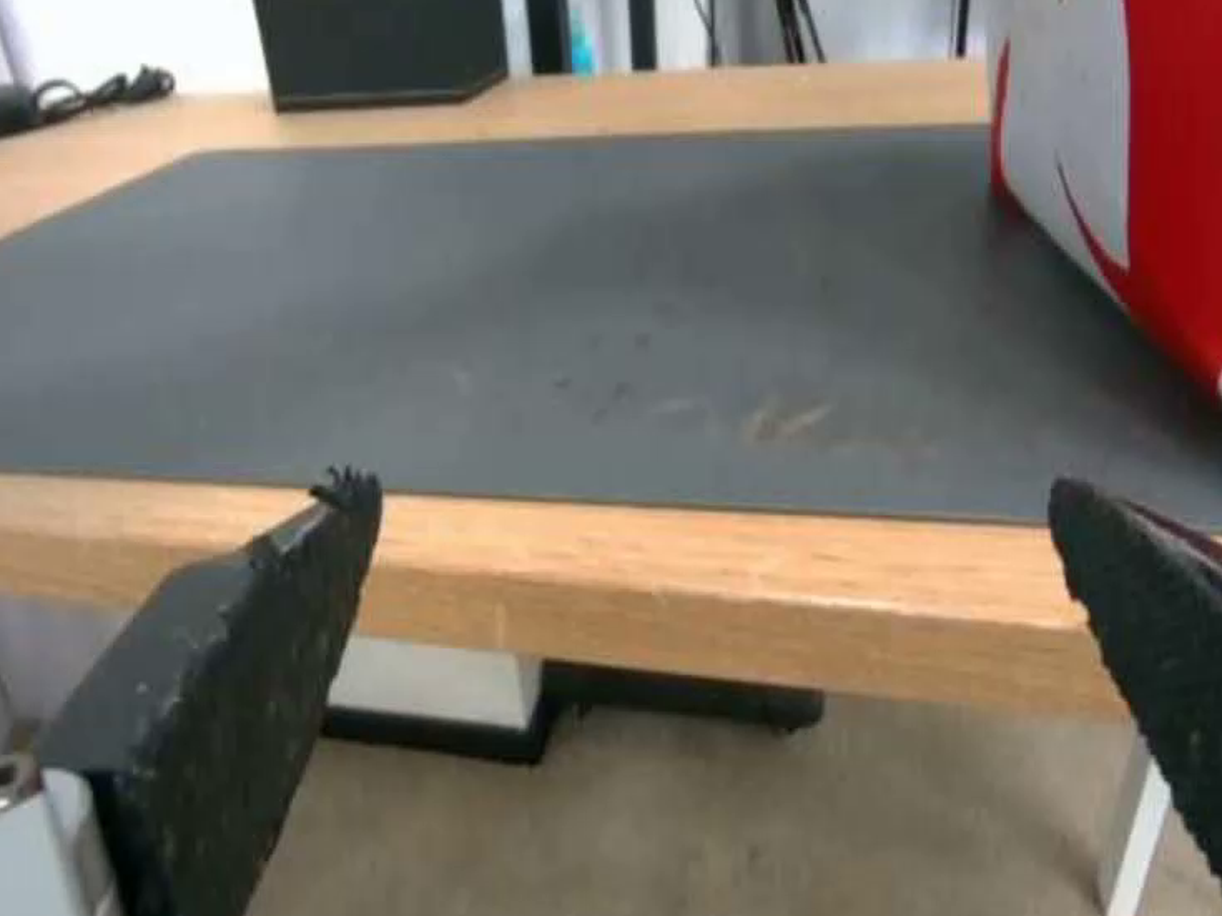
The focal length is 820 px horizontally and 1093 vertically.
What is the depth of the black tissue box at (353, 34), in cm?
76.9
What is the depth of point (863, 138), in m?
0.54
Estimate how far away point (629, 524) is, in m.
0.23
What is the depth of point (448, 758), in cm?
131.1
